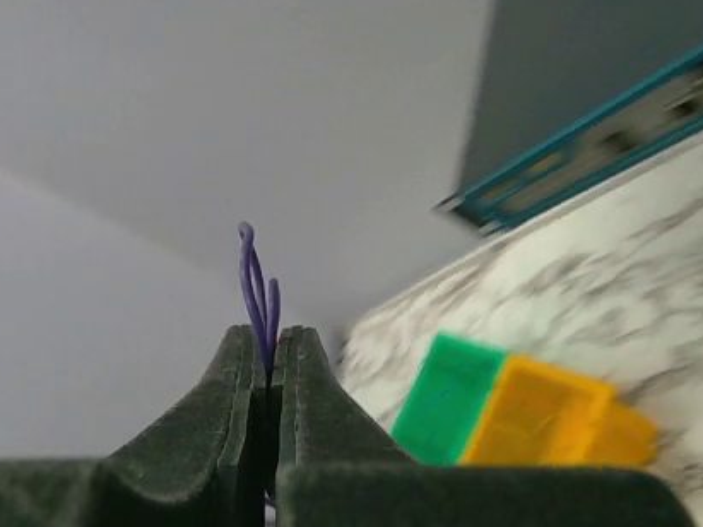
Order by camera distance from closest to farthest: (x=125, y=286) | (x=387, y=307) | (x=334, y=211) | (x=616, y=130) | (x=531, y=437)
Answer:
(x=616, y=130), (x=531, y=437), (x=334, y=211), (x=125, y=286), (x=387, y=307)

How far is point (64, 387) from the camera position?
0.829 m

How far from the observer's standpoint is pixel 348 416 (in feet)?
0.308

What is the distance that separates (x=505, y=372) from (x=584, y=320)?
12.0 centimetres

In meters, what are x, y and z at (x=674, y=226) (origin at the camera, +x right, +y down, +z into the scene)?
(0.305, -0.035, 0.653)

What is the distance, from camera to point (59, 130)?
2.695 ft

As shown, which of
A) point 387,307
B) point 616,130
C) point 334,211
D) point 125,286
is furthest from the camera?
point 387,307

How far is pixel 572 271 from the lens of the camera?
2.409 feet

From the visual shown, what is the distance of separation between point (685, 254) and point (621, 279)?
0.065 m

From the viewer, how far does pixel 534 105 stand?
0.377m

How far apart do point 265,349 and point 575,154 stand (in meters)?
0.273

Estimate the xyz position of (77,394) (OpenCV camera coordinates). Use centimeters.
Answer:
(-35.0, 16.7, 83.5)

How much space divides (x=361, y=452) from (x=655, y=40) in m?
0.295

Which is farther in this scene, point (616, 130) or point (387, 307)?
point (387, 307)

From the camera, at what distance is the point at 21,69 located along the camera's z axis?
29.35 inches

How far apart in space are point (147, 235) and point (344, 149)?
1.204ft

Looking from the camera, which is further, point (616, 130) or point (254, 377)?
point (616, 130)

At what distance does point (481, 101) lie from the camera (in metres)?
0.436

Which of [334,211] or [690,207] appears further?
[334,211]

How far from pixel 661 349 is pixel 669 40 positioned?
0.372 meters

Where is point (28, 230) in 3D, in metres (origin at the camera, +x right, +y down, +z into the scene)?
(-0.440, -0.045, 0.883)

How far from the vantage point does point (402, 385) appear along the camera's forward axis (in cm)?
89.0

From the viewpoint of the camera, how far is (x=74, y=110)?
31.07 inches
